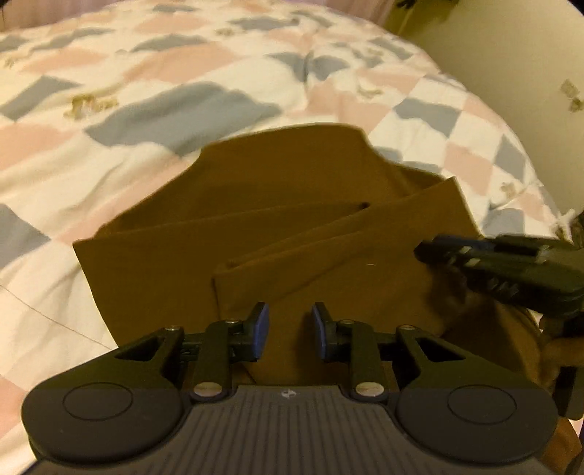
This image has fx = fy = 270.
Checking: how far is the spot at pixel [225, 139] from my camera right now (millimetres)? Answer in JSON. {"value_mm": 231}
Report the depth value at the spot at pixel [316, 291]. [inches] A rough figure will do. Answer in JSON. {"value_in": 7}
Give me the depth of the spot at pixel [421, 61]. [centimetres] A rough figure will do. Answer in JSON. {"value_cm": 72}
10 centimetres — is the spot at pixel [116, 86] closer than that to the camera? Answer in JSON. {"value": false}
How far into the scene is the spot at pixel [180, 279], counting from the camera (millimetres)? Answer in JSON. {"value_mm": 159}
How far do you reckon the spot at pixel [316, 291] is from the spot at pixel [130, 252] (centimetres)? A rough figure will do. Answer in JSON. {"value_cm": 12}
